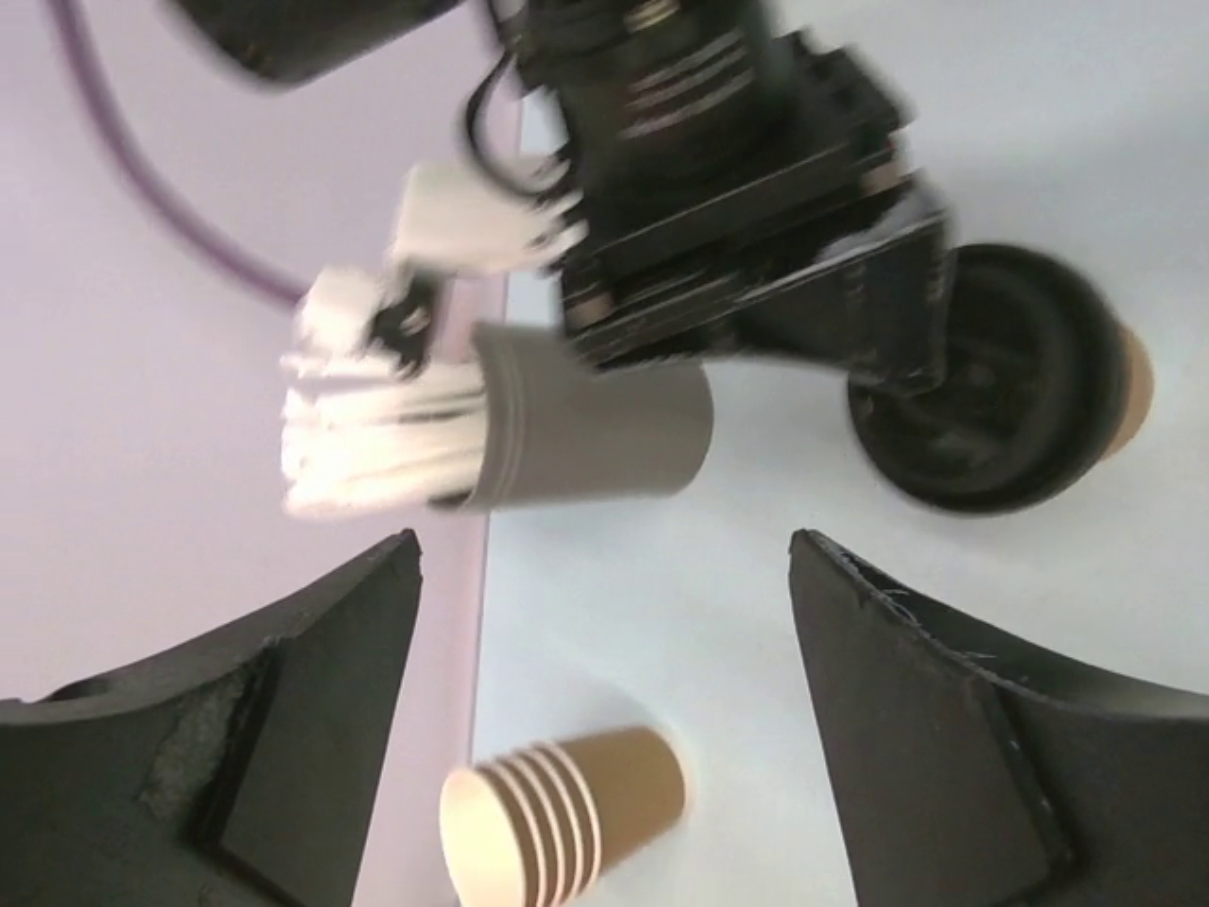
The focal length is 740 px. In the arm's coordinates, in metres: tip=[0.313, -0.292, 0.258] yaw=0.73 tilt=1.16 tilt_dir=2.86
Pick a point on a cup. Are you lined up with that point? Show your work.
Cup: pixel (539, 821)
Going straight down, the gripper lands at: (941, 514)
Error right in the picture ≈ -0.209 m
Error up in the picture ≈ -0.170 m
Picture right, in the arm's axes = (cos(yaw), sin(yaw)) = (cos(0.73), sin(0.73)) = (0.745, 0.667)
Picture up, in the arm's axes = (-sin(yaw), cos(yaw)) = (-0.667, 0.745)
Move = error right · picture right + error up · picture up = -0.209 · (0.745, 0.667) + (-0.170) · (-0.667, 0.745) = (-0.042, -0.266) m
Goal = tip + move = (0.313, -0.292) + (-0.042, -0.266) = (0.271, -0.558) m
Distance to move = √((-0.042)² + (-0.266)²) = 0.269 m
Lined up (within 0.02 m)? 0.269 ≥ 0.02, so no
